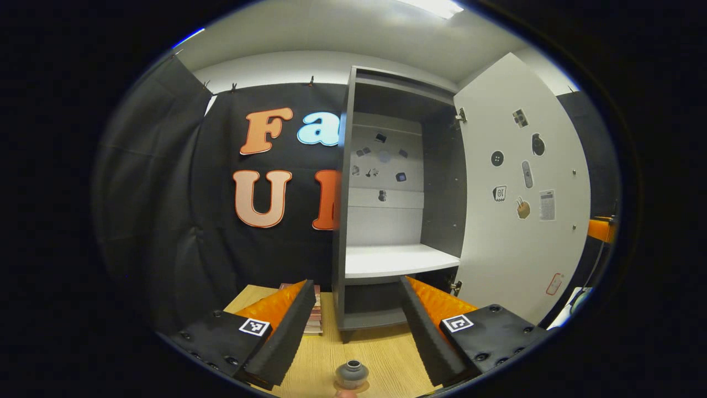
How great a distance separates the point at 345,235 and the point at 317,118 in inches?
30.55

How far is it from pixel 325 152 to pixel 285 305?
82.4cm

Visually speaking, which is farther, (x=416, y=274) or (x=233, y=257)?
(x=233, y=257)

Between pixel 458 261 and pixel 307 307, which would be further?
pixel 458 261

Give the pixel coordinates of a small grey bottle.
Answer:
[352, 373]

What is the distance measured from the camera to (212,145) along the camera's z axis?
0.723m

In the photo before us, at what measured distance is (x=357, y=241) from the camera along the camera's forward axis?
663mm

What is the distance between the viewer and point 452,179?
51.7 cm

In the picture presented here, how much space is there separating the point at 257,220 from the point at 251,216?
4.2 cm

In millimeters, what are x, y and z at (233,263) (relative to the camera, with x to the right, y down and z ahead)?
(-639, 379, 745)

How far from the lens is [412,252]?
54.5 cm

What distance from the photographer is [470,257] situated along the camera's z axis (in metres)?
0.385

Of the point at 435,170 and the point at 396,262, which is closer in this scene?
the point at 396,262

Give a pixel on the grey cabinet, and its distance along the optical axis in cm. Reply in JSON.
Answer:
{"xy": [342, 221], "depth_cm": 36.4}

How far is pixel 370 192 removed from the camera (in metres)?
0.670

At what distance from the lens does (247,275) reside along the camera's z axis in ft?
2.450

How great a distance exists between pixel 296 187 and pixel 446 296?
791 millimetres

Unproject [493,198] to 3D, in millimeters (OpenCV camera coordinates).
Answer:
(343, -9, 329)

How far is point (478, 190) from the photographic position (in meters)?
0.386
